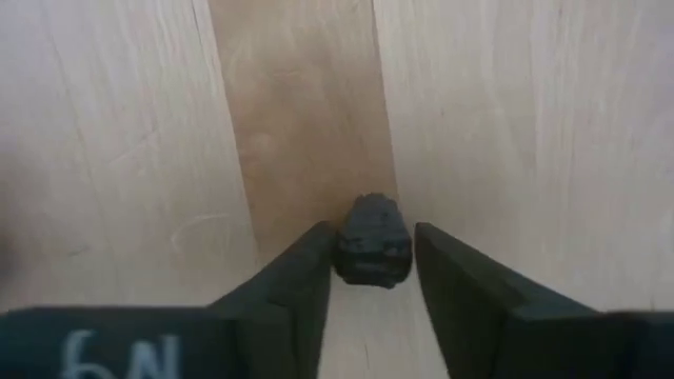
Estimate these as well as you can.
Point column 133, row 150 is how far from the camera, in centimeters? around 10 cm
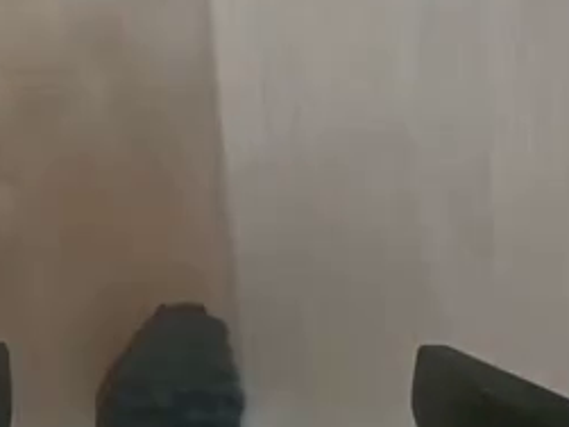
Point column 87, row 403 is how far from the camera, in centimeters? around 12 cm
